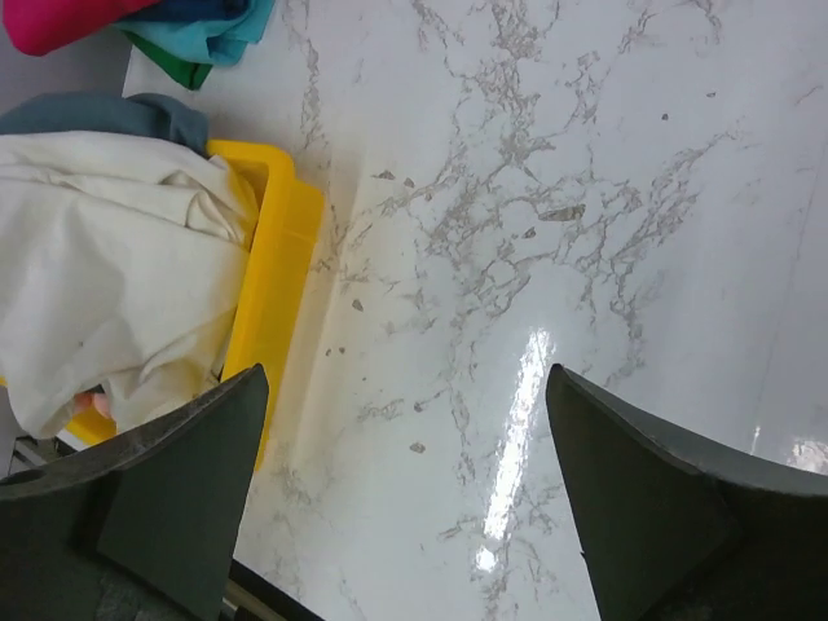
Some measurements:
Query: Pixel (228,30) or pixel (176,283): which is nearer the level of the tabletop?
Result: pixel (228,30)
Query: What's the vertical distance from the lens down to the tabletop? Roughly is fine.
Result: 290 mm
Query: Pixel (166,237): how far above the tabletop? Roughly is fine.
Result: 77 mm
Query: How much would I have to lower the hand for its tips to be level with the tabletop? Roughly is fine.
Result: 159 mm
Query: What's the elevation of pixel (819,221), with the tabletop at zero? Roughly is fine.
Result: 0 mm
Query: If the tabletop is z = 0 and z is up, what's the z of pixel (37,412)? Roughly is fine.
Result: 110 mm
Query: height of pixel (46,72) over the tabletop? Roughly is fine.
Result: 47 mm
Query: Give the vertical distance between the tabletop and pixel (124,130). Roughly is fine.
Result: 89 mm
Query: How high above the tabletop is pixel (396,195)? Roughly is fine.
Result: 0 mm
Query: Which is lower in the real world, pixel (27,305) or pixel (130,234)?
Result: pixel (130,234)
